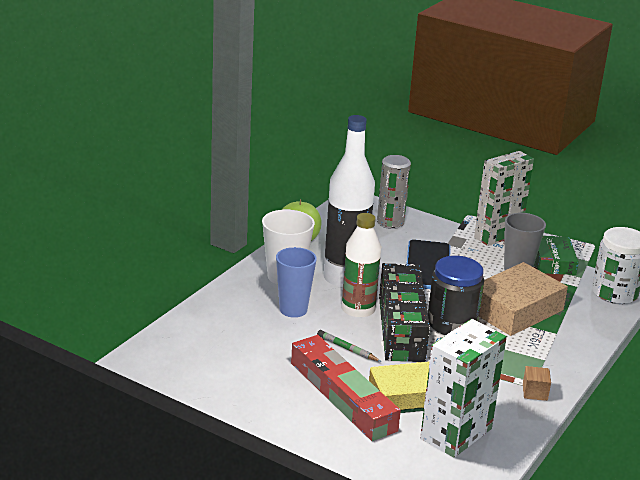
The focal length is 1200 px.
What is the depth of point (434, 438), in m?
1.706
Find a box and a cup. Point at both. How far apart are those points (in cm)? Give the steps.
Box: pixel (520, 298), depth ≈ 198.3 cm
Cup: pixel (522, 239), depth ≈ 209.4 cm
Offset in the image plane ≈ 10.0 cm
Depth offset = 209.4 - 198.3 = 11.1 cm
Total distance = √(offset in the image plane² + depth offset²) = √(10.0² + 11.1²) = 14.9 cm
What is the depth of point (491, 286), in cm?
201.1
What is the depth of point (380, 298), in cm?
202.3
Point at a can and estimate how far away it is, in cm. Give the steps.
Pixel: (393, 191)
Opposite edges: (389, 228), (397, 155)
Span in the image = √((397 - 389)² + (228 - 155)²) = 73 px
True span ≈ 14.1 cm
Depth = focal length · true span / span in the image = 1200 · 14.1 / 73 = 231.8 cm
